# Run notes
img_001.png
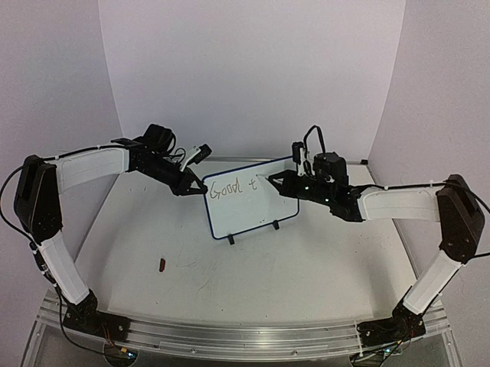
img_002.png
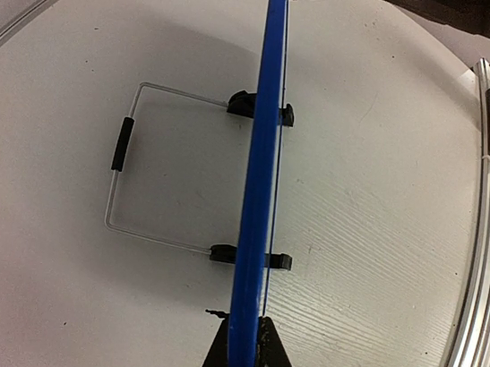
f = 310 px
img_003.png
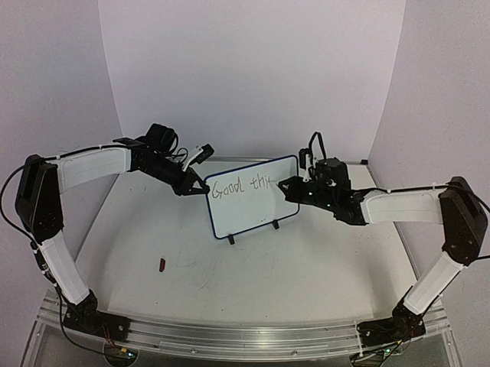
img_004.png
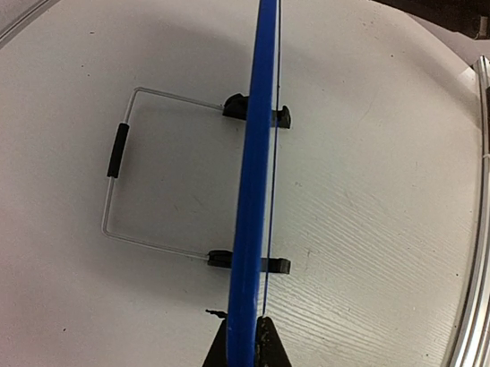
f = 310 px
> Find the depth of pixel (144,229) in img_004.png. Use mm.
267
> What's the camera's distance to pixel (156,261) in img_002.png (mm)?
259
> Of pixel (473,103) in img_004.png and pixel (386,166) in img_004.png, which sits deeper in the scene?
pixel (473,103) in img_004.png
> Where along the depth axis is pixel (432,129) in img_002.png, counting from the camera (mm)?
412
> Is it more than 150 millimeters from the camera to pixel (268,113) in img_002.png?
no
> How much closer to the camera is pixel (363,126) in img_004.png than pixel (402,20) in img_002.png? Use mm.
144
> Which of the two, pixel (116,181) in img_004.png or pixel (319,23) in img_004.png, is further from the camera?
pixel (319,23) in img_004.png
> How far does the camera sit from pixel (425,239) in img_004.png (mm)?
334
